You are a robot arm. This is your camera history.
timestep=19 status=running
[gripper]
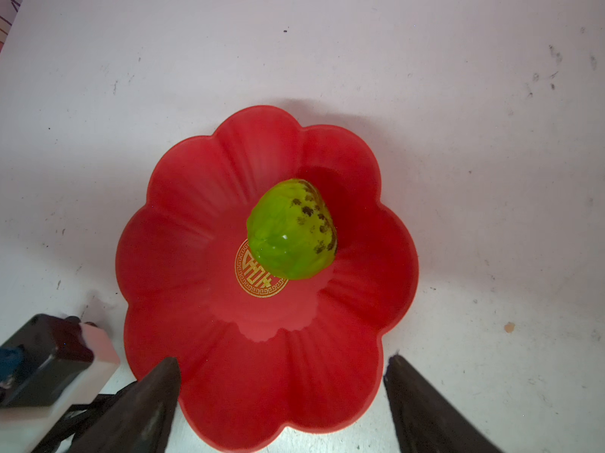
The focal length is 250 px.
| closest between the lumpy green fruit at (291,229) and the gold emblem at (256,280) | the lumpy green fruit |
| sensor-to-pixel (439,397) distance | 7.5cm |
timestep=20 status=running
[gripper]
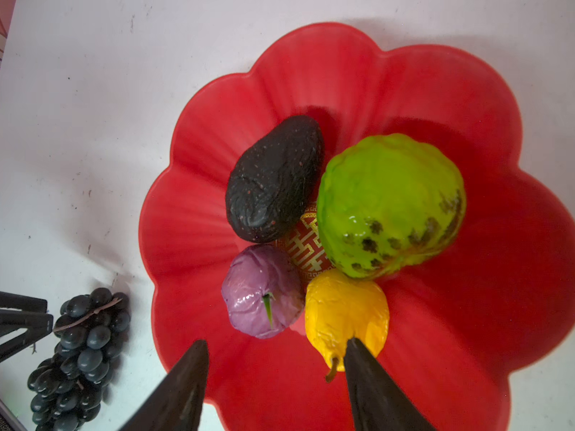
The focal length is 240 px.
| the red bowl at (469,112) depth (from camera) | 13.3cm |
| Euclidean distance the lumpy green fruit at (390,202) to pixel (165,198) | 16.7cm |
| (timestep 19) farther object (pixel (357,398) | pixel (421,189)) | pixel (421,189) |
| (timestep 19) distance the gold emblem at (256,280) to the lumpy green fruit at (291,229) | 9.6cm |
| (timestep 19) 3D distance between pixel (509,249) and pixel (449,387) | 11.2cm |
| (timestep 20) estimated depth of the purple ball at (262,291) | 14.7cm |
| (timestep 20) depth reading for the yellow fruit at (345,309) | 13.7cm |
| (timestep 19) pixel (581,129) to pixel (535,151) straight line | 3.6cm |
